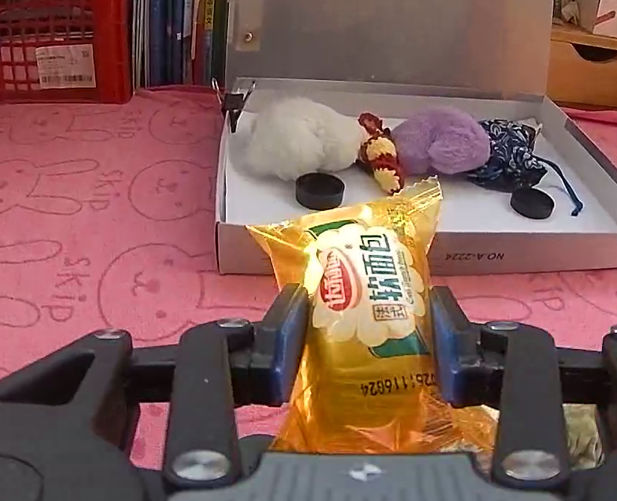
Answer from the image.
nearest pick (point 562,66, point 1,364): Point 1,364
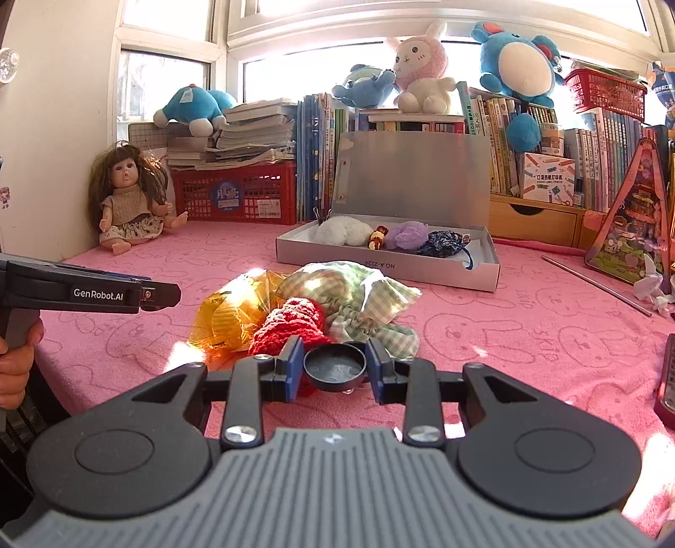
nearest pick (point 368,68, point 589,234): Point 589,234
